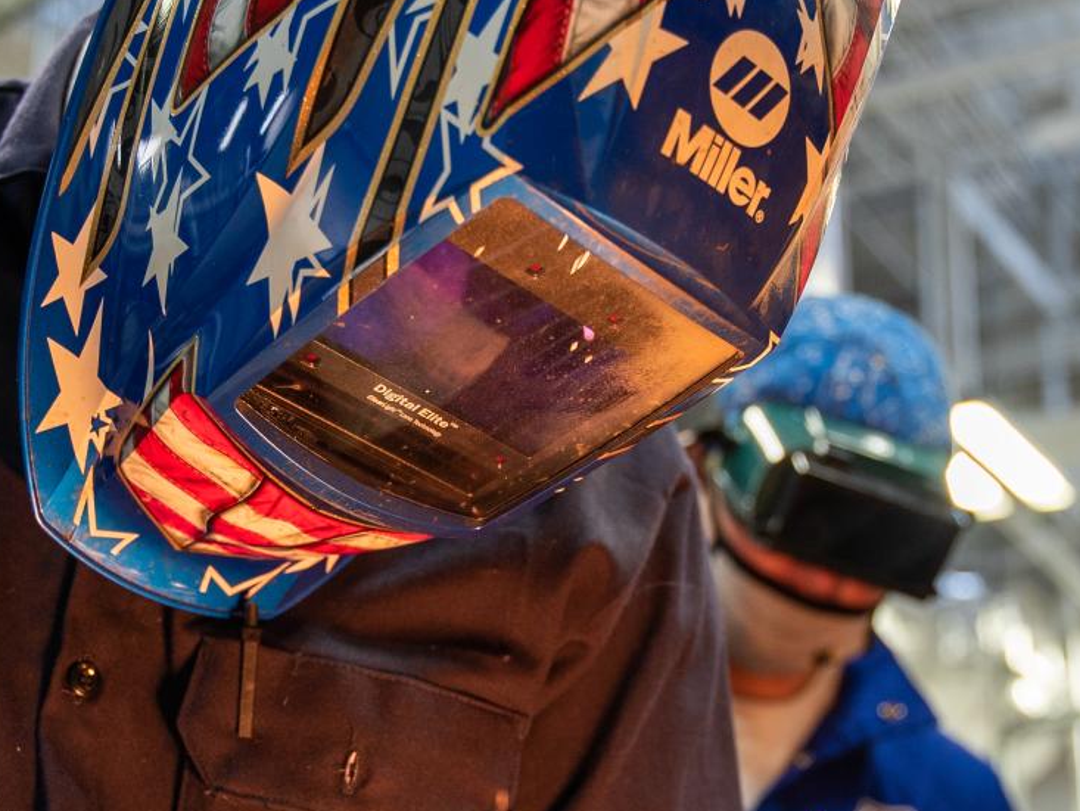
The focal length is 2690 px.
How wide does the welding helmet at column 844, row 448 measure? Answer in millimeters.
It measures about 229 mm.

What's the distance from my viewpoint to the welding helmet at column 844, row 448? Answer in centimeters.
The depth is 253.5 cm.

